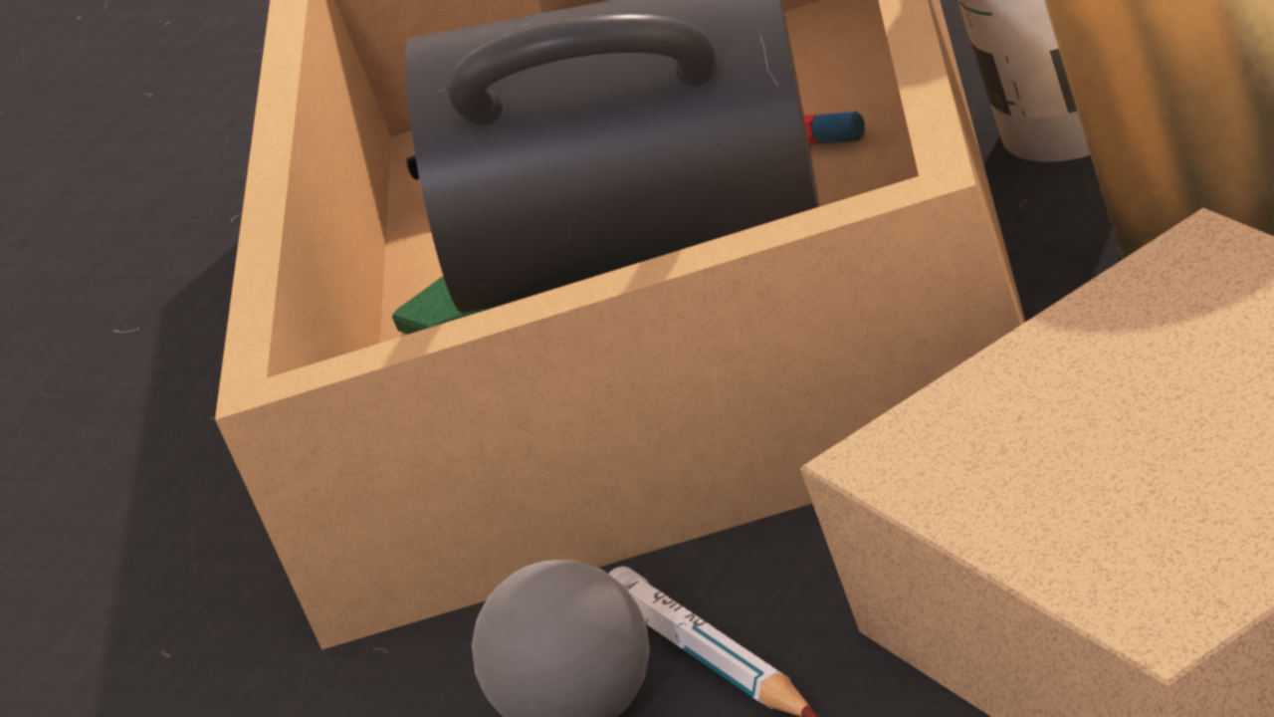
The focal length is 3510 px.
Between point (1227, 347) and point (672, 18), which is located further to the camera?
point (672, 18)

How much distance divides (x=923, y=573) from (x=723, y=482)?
0.12m

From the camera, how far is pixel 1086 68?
90.2 cm

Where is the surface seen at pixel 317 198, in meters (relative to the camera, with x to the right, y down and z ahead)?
(-0.093, -0.047, 1.024)

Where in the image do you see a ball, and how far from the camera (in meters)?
(560, 643), 0.828 meters

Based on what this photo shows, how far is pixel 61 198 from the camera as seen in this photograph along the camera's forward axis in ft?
4.01

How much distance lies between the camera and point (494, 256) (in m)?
0.93

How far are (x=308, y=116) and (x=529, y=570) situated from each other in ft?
0.81

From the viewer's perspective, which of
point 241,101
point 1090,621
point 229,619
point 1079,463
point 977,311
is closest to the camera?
point 1090,621

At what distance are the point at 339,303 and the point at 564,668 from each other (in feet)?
0.71

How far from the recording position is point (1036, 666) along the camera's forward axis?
768 mm

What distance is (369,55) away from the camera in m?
1.15

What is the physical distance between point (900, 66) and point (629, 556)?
0.485ft

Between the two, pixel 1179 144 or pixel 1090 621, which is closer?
pixel 1090 621

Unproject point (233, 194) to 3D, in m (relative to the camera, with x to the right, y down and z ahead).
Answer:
(-0.135, -0.055, 1.179)

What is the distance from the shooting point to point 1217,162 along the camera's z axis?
89.7 centimetres

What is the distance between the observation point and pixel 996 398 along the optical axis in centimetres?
82.3

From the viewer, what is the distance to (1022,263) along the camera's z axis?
0.97 metres
